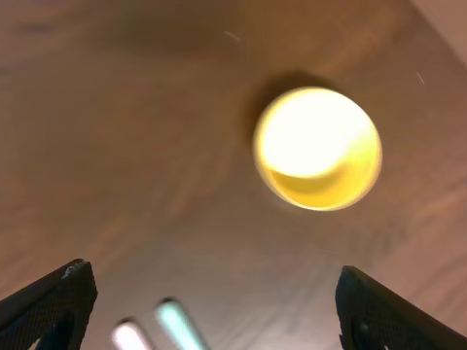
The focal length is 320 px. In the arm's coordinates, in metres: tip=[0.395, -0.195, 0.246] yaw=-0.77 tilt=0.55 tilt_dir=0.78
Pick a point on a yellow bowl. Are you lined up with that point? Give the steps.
Yellow bowl: at (316, 140)
Going straight down, the gripper lands at: (209, 233)
Error right in the picture ≈ 0.120 m
Error up in the picture ≈ 0.104 m
Picture right, in the arm's axes = (cos(yaw), sin(yaw)) = (cos(-0.77), sin(-0.77)) = (0.718, -0.696)
Picture up, in the arm's axes = (-sin(yaw), cos(yaw)) = (0.696, 0.718)
Move = error right * picture right + error up * picture up = 0.120 * (0.718, -0.696) + 0.104 * (0.696, 0.718) = (0.159, -0.009) m
Goal = tip + move = (0.395, -0.195) + (0.159, -0.009) = (0.554, -0.204) m
Length of the move = sqrt(0.159^2 + (-0.009)^2) = 0.159 m
Lined up (within 0.02 m)? 0.159 >= 0.02, so no
